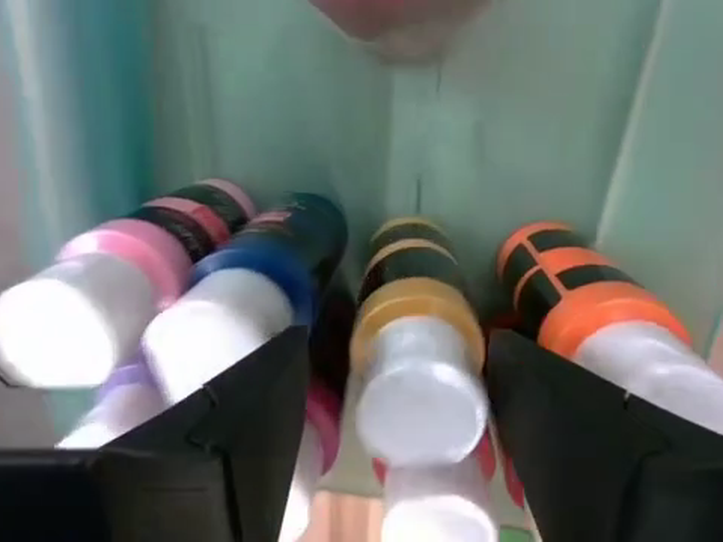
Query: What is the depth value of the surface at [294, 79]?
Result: 6.7 inches
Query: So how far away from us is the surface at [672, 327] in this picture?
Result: 4.2 inches
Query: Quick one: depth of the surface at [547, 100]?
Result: 6.5 inches
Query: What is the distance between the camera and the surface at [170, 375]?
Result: 3.7 inches
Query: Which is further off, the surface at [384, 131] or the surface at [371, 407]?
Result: the surface at [384, 131]
